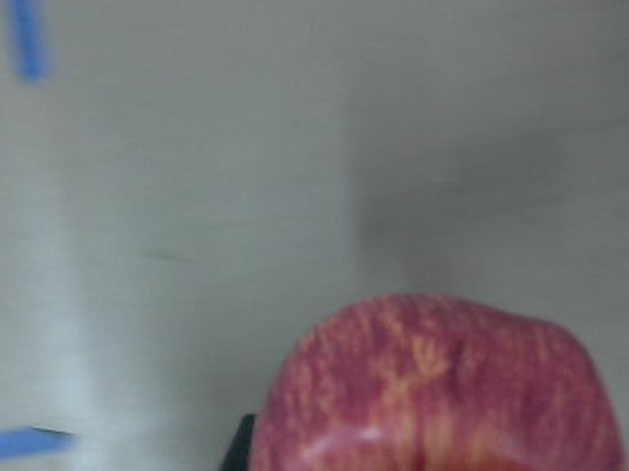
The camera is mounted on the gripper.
Query: Compare the depth of the point at <360, 384> and the point at <518, 182>. Which is farther?
Result: the point at <518, 182>
Query: Could you estimate how far the point at <542, 377> is from the camera? Measure in m.
Result: around 0.115 metres
Query: How far from the camera would you say the point at <391, 451> is? Measure in m.
Result: around 0.106 metres
Query: When you look at this picture and think about how far things are from the camera, which would you say is nearer, the point at <182, 405> or the point at <257, 453>?
Result: the point at <257, 453>
Query: Estimate the distance from the camera to the point at <501, 76>. Measure in m.
Result: around 0.240 metres
